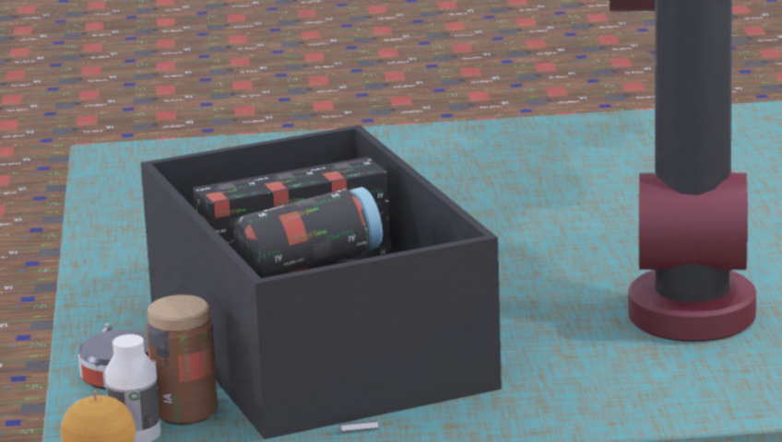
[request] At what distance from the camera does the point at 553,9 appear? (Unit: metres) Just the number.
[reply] 6.08
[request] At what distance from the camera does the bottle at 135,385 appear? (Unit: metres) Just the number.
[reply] 2.58
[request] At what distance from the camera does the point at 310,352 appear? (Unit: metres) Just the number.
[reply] 2.60
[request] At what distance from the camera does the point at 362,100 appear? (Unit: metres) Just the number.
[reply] 5.53
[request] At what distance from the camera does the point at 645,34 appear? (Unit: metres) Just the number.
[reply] 5.88
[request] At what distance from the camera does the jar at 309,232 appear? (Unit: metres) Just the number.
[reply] 2.68
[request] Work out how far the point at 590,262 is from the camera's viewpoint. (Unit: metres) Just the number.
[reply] 3.00
